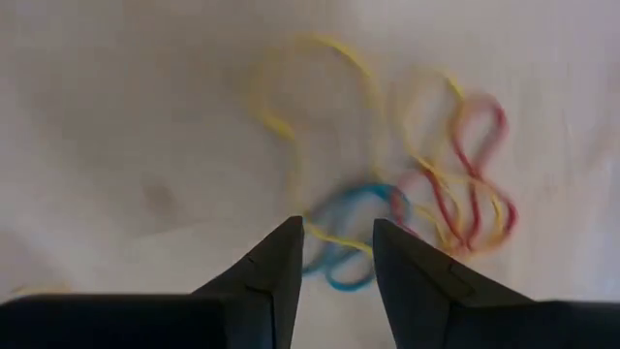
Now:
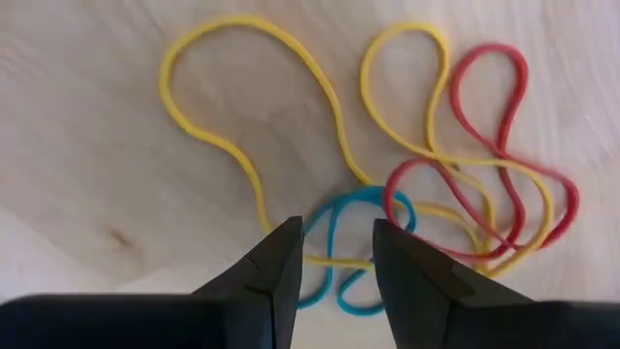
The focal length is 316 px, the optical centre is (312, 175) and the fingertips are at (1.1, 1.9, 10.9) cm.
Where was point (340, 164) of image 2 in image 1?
[365, 162]
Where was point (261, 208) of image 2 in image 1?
[295, 187]
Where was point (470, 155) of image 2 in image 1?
[454, 173]
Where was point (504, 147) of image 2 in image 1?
[478, 171]
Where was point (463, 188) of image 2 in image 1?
[444, 197]
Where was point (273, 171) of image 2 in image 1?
[315, 158]
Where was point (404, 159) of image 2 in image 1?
[411, 168]
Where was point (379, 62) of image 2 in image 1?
[415, 92]
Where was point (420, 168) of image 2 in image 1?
[419, 176]
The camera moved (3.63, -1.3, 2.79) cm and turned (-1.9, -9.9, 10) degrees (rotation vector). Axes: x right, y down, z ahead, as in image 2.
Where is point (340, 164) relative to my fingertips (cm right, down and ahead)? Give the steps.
In image 1: (365, 162)
Lens distortion: small
Corrected for the turn = (365, 162) rotated by (1.9, 9.9, -10) degrees = (419, 136)
Disparity in x = 419 - 340 = 79 px
Pixels from centre = 419 - 312 = 107 px
Depth = (focal length × move right - pixels from centre × move ahead) / disparity = (316 × 3.63 - 107 × 2.79) / 79 = (1147.08 - 298.53) / 79 = 848.55 / 79 = 10.7 cm
Right of the camera = (x - centre x) × depth / focal length = (340 - 312) × 10.7 / 316 = 0.9 cm
Down from the camera = (y - centre y) × depth / focal length = (164 - 175) × 10.7 / 316 = -0.4 cm
Offset = (right, down, depth) - fingertips = (0.9, -0.4, 10.7) - (1.1, 1.9, 10.9) = (-0.2, -2.3, -0.2) cm
Is that point where the fingertips would close? no
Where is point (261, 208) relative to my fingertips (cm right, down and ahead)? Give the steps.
In image 1: (295, 187)
Lens distortion: small
Corrected for the turn = (295, 187) rotated by (1.9, 9.9, -10) degrees = (351, 175)
Disparity in x = 351 - 261 = 90 px
Pixels from centre = 351 - 312 = 39 px
Depth = (focal length × move right - pixels from centre × move ahead) / disparity = (316 × 3.63 - 39 × 2.79) / 90 = (1147.08 - 108.81) / 90 = 1038.27 / 90 = 11.5 cm
Right of the camera = (x - centre x) × depth / focal length = (261 - 312) × 11.5 / 316 = -1.9 cm
Down from the camera = (y - centre y) × depth / focal length = (208 - 175) × 11.5 / 316 = 1.2 cm
Offset = (right, down, depth) - fingertips = (-1.9, 1.2, 11.5) - (1.1, 1.9, 10.9) = (-3.0, -0.7, 0.6) cm
Is that point where the fingertips would close? maybe
